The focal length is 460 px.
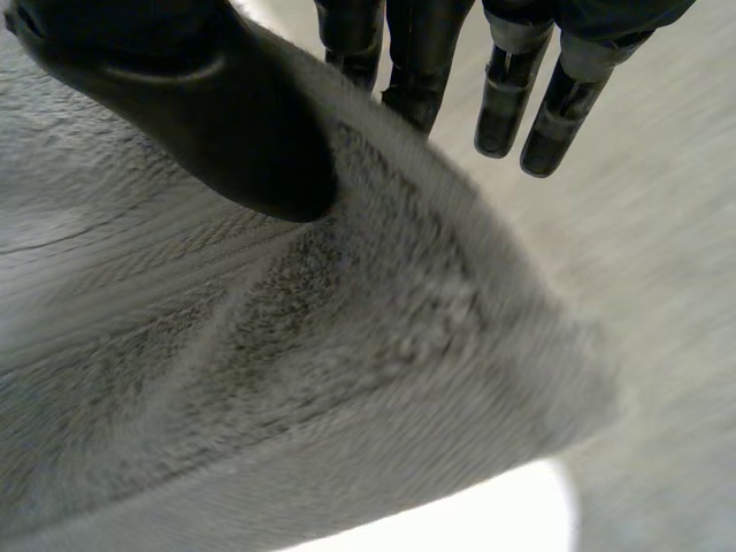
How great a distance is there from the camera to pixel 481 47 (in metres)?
0.56

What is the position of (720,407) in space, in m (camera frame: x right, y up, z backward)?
(0.399, -0.151, -0.502)

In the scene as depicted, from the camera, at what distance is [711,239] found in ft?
1.58

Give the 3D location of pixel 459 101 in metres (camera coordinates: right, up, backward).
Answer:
(0.122, 0.218, -0.579)

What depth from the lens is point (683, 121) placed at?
47.5 centimetres

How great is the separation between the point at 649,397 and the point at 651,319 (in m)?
0.10

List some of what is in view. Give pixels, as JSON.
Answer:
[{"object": "cloth", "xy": [346, 380]}]

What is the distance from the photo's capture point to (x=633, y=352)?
533mm

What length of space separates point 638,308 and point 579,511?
285 mm

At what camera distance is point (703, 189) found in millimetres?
476

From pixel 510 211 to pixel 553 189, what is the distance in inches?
2.24

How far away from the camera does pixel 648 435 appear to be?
54.0 centimetres

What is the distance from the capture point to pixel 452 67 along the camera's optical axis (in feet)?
1.88

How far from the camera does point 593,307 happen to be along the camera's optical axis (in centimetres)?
54.5

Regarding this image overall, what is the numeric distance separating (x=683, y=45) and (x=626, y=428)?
17.11 inches
